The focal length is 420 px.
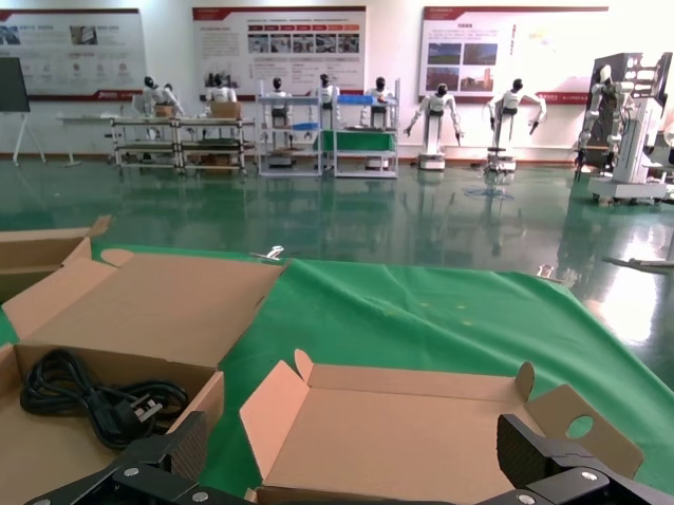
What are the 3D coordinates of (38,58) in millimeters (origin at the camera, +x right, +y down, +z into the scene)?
(-4313, -2803, 5943)

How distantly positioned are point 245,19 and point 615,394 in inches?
250.59

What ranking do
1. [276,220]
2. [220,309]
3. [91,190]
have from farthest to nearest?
[91,190], [276,220], [220,309]

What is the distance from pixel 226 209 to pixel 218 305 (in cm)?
356.2

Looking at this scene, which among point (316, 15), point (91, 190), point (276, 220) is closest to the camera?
point (276, 220)

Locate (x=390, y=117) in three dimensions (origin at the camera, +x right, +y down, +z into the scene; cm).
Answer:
(66.5, -168.3, 516.6)

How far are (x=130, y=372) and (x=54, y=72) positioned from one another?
24.019 feet

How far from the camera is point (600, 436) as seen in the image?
12.31 inches

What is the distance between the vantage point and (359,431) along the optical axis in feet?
1.249

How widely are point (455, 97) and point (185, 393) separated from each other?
5.809 meters

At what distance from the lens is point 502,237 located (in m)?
3.137

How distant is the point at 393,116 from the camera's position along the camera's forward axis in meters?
5.112

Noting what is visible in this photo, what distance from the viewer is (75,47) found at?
5.868 m

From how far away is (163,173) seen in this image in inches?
214.37

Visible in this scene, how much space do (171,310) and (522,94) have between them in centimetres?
516.1

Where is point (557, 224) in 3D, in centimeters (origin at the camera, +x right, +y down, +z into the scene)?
(184.5, -23.5, 343.9)

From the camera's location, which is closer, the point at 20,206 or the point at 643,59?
the point at 20,206

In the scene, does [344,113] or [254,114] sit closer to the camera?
[344,113]

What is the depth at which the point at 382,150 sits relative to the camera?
5.091 metres

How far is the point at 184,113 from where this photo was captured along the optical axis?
6.017 m

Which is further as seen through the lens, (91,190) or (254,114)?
(254,114)

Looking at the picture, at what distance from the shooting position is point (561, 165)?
5502mm

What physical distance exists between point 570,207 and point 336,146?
2657 mm
